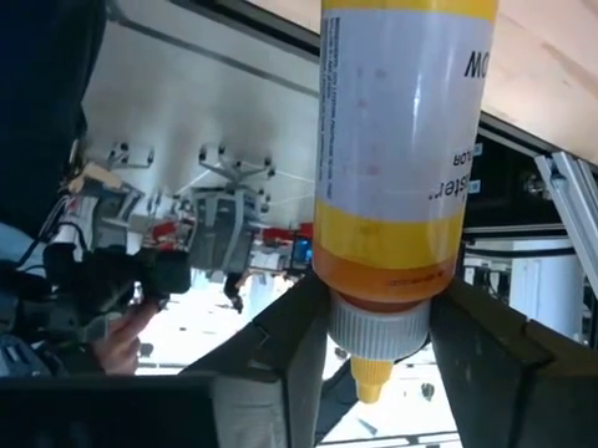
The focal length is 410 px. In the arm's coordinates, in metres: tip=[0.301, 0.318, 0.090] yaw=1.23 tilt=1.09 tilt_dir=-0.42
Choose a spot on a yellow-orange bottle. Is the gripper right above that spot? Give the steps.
Yellow-orange bottle: pixel (405, 47)
Spot straight below the gripper: above the picture
Gap right in the picture ≈ -0.007 m
Gap up in the picture ≈ 0.046 m, ignoring height (the point only appears below the landing spot because of the viewpoint)
Picture right, in the arm's axes = (cos(yaw), sin(yaw)) = (cos(1.23), sin(1.23)) = (0.334, 0.942)
Picture up, in the arm's axes = (-sin(yaw), cos(yaw)) = (-0.942, 0.334)
Move = gap right * picture right + gap up * picture up = -0.007 * (0.334, 0.942) + 0.046 * (-0.942, 0.334) = (-0.046, 0.009) m
New position = tip + move = (0.301, 0.318) + (-0.046, 0.009) = (0.255, 0.327) m
Distance to move = sqrt((-0.046)^2 + 0.009^2) = 0.047 m
Lined up (within 0.02 m)? 0.047 >= 0.02, so no
